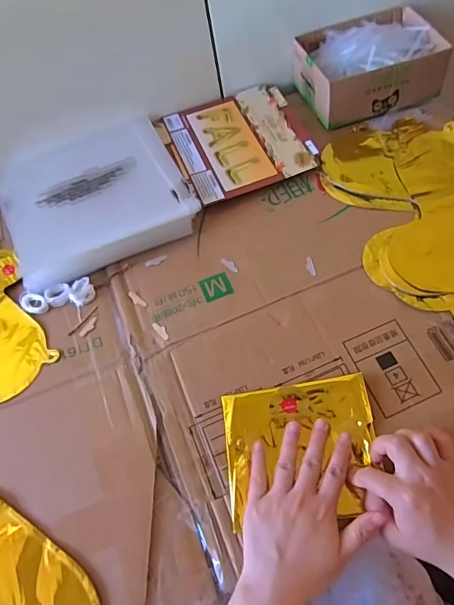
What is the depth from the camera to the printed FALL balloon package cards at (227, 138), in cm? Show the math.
Edge pixels: (174, 162), (299, 121)
Real size across the view ≈ 18.3 cm
Apparent size = √((299 - 174)² + (162 - 121)²) = 132 px
Focal length ≈ 440 px
Distance = focal length · real size / apparent size = 440 · 18.3 / 132 = 61.0 cm
